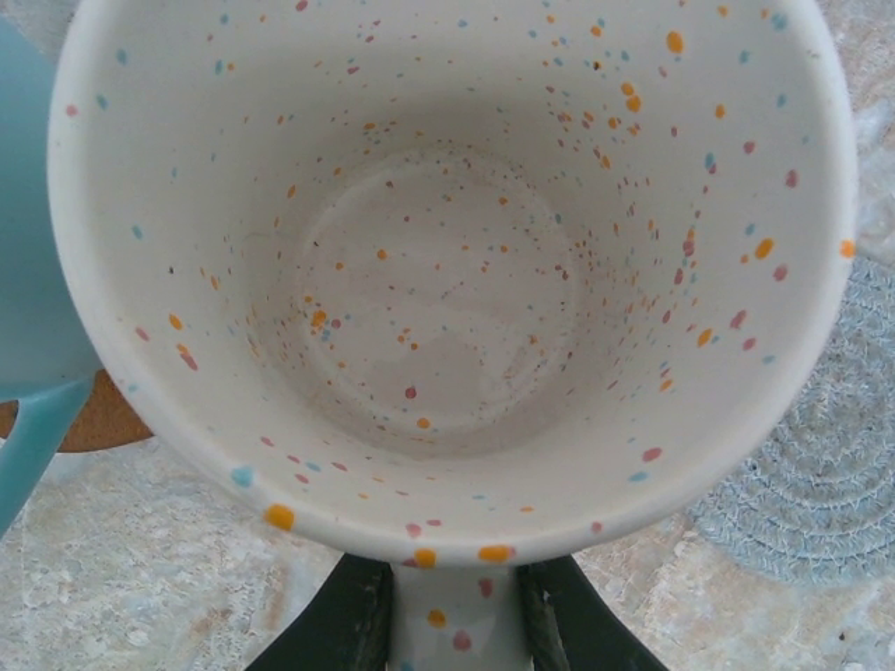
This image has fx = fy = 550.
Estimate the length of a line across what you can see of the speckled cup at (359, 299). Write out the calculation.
True size: about 8.1 cm
Opposite edges: (76, 299), (838, 299)
Apparent size = 838 - 76 = 762 px
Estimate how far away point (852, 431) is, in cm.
17.4
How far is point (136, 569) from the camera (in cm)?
16.6
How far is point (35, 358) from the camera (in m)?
0.11
